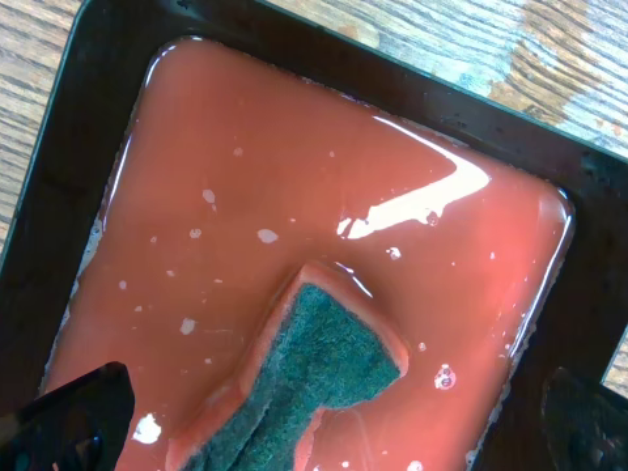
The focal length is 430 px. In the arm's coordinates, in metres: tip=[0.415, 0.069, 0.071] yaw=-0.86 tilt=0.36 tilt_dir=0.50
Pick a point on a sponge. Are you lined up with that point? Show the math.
Sponge: pixel (327, 355)
Spot straight below the gripper: (325, 325)
Error right in the picture ≈ 0.001 m
Error up in the picture ≈ -0.010 m
Picture right, in the arm's axes = (cos(yaw), sin(yaw)) = (cos(-0.86), sin(-0.86)) = (0.652, -0.758)
Picture up, in the arm's axes = (-sin(yaw), cos(yaw)) = (0.758, 0.652)
Move = error right * picture right + error up * picture up = 0.001 * (0.652, -0.758) + (-0.010) * (0.758, 0.652) = (-0.007, -0.007) m
Target = tip + move = (0.415, 0.069) + (-0.007, -0.007) = (0.408, 0.062) m
Distance to move = sqrt((-0.007)^2 + (-0.007)^2) = 0.010 m
Lined up (within 0.02 m)? 0.010 < 0.02, so yes
